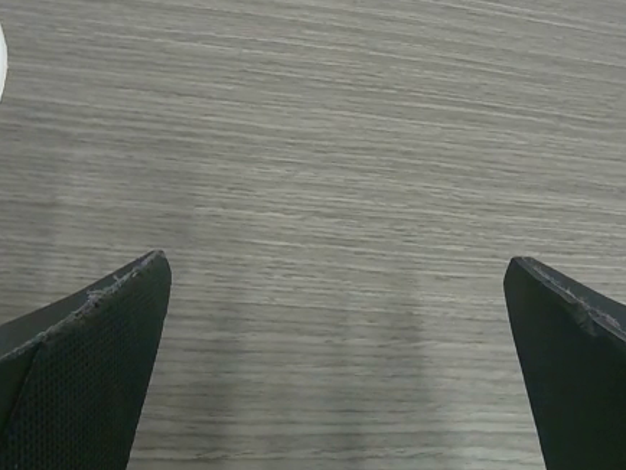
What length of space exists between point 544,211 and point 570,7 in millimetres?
142

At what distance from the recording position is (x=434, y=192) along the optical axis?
0.794 feet

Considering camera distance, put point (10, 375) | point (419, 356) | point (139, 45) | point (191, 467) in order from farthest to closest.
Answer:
point (139, 45), point (419, 356), point (191, 467), point (10, 375)

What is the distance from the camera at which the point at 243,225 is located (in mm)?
225

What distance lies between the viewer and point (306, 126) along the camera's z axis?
0.249 m

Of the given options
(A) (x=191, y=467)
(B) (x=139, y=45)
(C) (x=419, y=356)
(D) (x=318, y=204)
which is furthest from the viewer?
(B) (x=139, y=45)

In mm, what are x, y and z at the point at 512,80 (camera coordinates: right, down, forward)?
(101, -79, 277)

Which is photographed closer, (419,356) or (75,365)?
(75,365)

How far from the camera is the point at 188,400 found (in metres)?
0.196

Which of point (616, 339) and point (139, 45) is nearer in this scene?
point (616, 339)

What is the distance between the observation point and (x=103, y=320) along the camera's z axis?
11.3cm

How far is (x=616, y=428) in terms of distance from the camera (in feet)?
0.302

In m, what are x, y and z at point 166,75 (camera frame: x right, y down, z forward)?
(-0.064, -0.071, 0.252)

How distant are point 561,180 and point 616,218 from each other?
0.097 feet

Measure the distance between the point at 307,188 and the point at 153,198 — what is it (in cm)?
6.1

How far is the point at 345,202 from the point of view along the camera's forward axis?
0.770 ft

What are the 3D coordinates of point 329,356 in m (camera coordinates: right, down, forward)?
(0.006, 0.044, 0.208)

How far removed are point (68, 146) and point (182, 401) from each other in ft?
0.365

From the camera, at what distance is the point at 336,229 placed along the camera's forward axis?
0.752 feet

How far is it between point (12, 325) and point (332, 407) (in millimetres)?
122

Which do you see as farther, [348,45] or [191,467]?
[348,45]

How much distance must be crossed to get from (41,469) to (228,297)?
12.1 cm

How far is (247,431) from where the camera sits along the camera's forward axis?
0.637 feet
